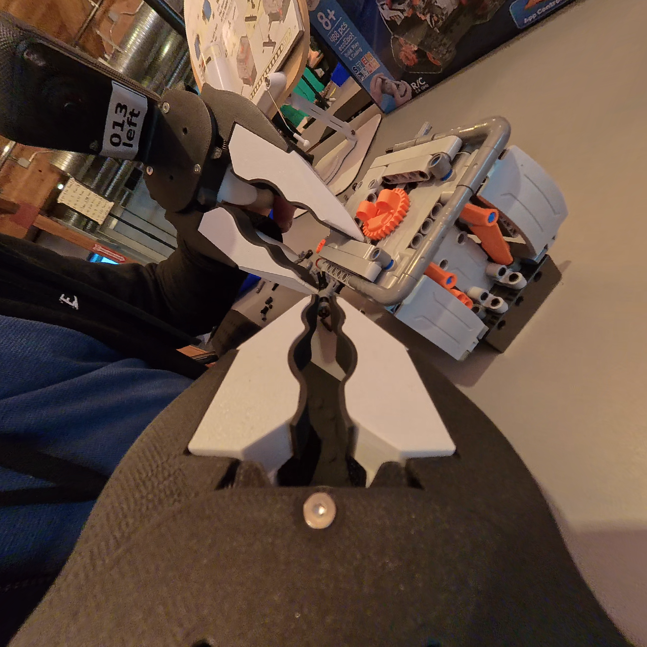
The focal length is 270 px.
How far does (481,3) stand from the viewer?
0.28m

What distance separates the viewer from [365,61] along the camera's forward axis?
0.39m

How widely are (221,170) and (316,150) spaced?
676 millimetres

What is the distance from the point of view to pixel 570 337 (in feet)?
0.48

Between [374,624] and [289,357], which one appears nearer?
[374,624]

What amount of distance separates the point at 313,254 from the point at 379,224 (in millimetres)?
325

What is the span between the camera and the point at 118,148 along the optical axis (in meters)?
0.17

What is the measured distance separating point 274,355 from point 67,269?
38.2 cm

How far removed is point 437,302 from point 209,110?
0.17m

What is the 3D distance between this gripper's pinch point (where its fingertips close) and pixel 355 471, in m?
0.13

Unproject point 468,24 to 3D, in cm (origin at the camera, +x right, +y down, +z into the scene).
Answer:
(15.9, -32.6, 29.6)

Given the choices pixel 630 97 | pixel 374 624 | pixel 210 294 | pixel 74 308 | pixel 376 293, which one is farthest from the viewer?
pixel 210 294

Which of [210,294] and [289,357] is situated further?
[210,294]

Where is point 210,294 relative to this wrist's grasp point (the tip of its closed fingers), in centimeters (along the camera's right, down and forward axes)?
(-16.1, -2.6, 23.3)

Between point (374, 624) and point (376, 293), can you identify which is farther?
point (376, 293)

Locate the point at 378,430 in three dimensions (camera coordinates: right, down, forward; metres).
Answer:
(0.014, 0.027, 0.068)

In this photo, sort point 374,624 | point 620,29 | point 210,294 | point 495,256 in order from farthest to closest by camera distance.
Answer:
1. point 210,294
2. point 620,29
3. point 495,256
4. point 374,624

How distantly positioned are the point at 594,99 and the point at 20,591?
477 millimetres

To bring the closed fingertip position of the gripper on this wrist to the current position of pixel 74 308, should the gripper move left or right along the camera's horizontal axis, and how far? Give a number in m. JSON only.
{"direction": "left", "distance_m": 0.270}

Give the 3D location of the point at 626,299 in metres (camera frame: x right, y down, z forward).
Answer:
(0.152, -0.012, 0.136)

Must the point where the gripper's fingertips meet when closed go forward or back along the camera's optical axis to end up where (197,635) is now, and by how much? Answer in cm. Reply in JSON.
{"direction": "back", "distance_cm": 11.6}

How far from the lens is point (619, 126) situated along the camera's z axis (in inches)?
6.83

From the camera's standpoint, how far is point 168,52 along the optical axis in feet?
13.31

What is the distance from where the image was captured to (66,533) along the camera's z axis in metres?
0.18

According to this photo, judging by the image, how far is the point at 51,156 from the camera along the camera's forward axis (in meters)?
3.69

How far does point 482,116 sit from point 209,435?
0.37 m

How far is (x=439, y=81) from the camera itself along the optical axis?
14.64 inches
